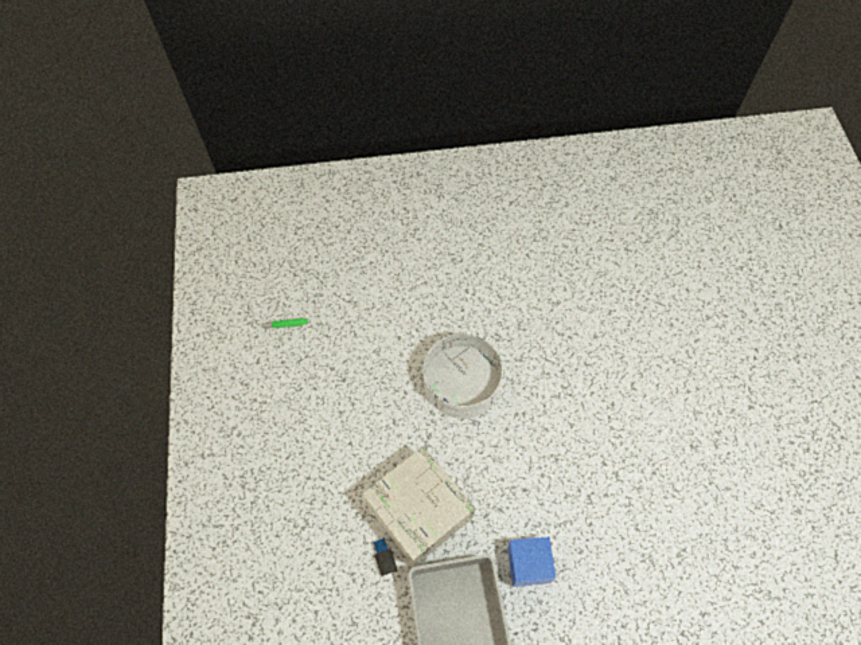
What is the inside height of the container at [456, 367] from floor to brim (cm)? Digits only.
2.8
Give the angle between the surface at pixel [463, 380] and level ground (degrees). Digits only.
0
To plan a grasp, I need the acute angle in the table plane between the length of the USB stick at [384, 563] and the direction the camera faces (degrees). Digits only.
19
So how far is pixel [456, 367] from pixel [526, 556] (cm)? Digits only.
21.3
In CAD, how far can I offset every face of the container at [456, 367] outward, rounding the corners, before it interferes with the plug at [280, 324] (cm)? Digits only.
14.4
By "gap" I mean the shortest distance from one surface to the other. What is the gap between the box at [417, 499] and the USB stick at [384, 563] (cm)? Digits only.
0.6
